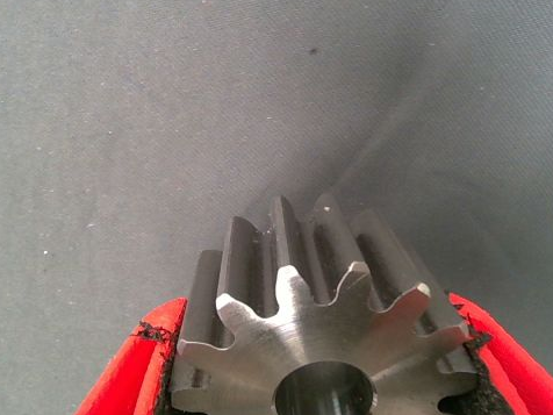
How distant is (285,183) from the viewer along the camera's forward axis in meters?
0.141

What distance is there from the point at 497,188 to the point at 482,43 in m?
0.048

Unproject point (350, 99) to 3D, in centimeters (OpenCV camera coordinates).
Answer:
(2.2, -3.3, 13.5)

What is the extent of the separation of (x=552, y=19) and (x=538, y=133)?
0.035m

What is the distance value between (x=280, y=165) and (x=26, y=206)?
7.9 centimetres

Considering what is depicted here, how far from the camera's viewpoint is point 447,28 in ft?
0.426

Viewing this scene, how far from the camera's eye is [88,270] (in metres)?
0.144

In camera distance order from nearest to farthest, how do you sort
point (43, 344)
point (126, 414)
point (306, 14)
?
point (126, 414)
point (306, 14)
point (43, 344)

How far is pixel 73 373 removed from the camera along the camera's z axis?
0.153 metres

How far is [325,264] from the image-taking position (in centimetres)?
7.5

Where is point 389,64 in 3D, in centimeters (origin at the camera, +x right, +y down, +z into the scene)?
(3.4, -4.3, 13.2)

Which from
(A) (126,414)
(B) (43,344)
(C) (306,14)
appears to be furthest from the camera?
(B) (43,344)

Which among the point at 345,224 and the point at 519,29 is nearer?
the point at 345,224

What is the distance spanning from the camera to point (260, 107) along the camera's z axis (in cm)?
13.5

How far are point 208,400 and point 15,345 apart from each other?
4.24 inches

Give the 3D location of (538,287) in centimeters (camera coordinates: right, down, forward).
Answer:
(9.6, 2.9, 16.4)

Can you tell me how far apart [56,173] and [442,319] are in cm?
11.5

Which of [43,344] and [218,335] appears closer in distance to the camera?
[218,335]

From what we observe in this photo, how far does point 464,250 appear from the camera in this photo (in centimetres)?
15.6

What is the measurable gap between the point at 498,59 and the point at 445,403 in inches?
4.11

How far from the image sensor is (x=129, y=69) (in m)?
0.128

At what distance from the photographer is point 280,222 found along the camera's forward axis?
0.083 m

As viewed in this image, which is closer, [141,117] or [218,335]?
[218,335]
